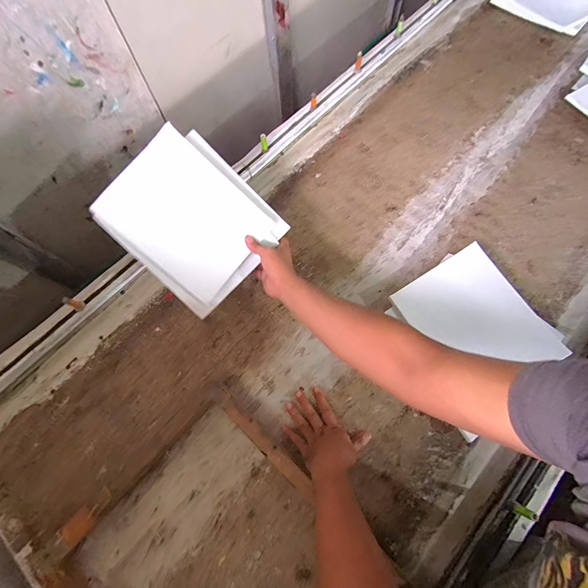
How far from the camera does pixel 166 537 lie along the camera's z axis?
530 mm

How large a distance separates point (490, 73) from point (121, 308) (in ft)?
3.567

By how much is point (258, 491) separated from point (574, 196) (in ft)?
3.016

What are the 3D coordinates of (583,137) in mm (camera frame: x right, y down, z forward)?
(701, -380, 749)

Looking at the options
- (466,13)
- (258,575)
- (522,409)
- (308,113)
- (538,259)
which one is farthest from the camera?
(466,13)

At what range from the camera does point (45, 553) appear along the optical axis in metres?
0.480

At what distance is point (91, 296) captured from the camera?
0.664 metres

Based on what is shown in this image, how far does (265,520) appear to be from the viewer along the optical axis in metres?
0.536

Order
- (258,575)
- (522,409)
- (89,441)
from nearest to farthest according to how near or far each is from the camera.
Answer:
(522,409) → (258,575) → (89,441)

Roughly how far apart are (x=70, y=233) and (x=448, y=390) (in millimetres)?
1063

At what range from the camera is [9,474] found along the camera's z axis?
56.1cm

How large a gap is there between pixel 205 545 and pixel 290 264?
1.650 feet

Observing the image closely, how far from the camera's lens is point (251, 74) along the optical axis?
1056 millimetres

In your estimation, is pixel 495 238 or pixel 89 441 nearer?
pixel 89 441

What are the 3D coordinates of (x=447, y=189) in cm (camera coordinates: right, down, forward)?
(36.8, -25.1, 74.1)

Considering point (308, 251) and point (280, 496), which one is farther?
point (308, 251)

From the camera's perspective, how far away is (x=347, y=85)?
2.705 ft

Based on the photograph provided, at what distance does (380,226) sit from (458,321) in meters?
0.272

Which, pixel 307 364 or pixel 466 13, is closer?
pixel 307 364

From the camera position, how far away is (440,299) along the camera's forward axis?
0.616 metres

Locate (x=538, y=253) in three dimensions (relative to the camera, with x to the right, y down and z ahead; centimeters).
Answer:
(52.9, -8.8, 66.8)

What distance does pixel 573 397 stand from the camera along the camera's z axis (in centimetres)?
24.8

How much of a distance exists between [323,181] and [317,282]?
0.268 meters
